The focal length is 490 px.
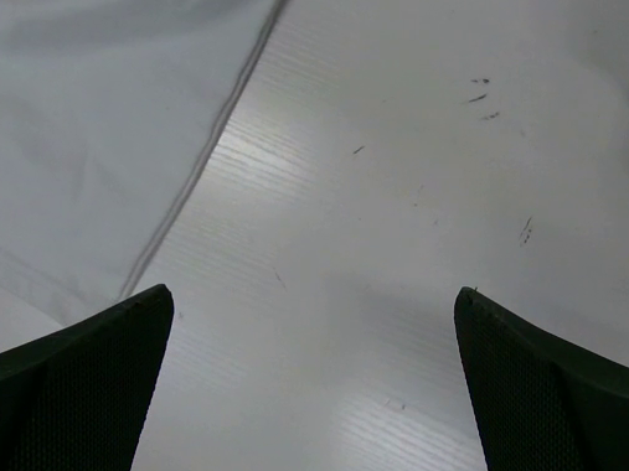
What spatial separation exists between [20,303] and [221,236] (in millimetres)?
152

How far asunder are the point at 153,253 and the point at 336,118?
0.494ft

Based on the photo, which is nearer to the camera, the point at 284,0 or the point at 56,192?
the point at 284,0

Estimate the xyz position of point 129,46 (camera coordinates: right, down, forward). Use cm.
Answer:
(-12.1, -12.4, 32.0)

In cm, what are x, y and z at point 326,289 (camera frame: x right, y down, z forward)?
(0.8, 3.5, 31.7)

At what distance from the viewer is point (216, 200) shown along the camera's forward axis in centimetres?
32.1

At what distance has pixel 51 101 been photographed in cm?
32.8

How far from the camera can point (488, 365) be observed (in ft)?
0.377

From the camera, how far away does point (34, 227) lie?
0.336 m

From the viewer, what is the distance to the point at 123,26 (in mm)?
319

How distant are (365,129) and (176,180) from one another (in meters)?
0.127

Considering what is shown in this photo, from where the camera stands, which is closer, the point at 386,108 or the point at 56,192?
the point at 386,108

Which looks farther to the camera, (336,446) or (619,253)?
(336,446)

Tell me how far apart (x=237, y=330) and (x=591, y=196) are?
0.241m

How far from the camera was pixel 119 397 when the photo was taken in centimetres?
11.3

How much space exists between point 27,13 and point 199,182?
0.161 m

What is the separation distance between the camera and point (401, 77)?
303mm

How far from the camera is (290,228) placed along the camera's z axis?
317mm

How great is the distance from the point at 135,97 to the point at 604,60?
297 millimetres

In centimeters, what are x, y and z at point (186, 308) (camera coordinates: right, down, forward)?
(-8.5, 4.9, 32.9)

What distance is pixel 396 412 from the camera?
0.318 m
